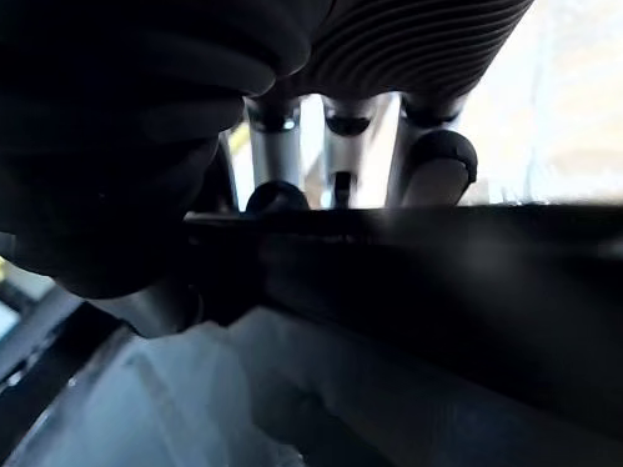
Q1. Work out how far the point at <361, 98> is from the camera's viewpoint.
A. 10.0 cm B. 5.5 cm
A1. A

Q2. What is the Euclidean distance between the point at <458, 380> and the point at <492, 256>?
A. 0.8 cm B. 1.4 cm C. 2.5 cm
A2. C

Q3. Find the depth of the point at <492, 256>.
A. 16.8 cm B. 2.5 cm C. 8.9 cm D. 4.7 cm
A3. D

Q4. What is the distance between the camera and the point at <20, 247>?
A. 2.7 cm B. 13.0 cm C. 28.4 cm D. 5.9 cm
A4. D

Q5. Say the depth of the point at <458, 380>.
A. 1.5 cm B. 2.4 cm C. 6.1 cm D. 3.9 cm
A5. C

